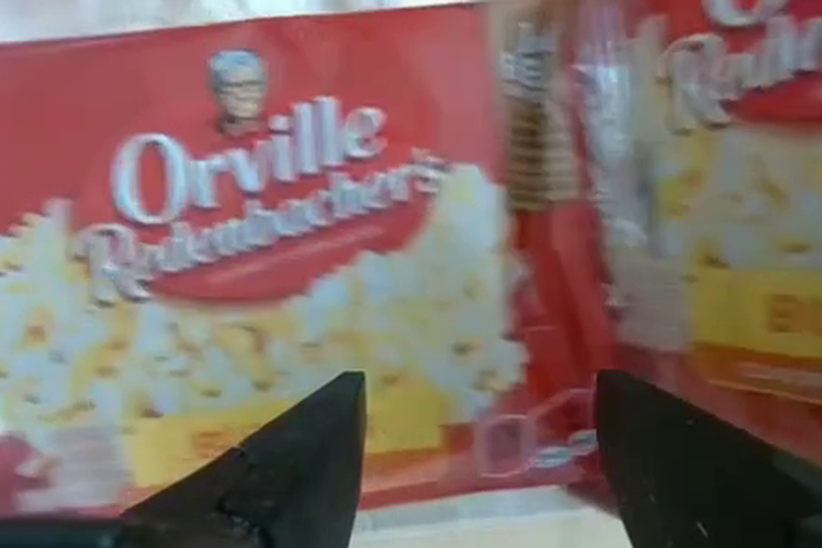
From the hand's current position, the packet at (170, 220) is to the left.
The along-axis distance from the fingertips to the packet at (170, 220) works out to 2 centimeters.
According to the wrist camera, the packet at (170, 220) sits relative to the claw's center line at 3 centimeters up.
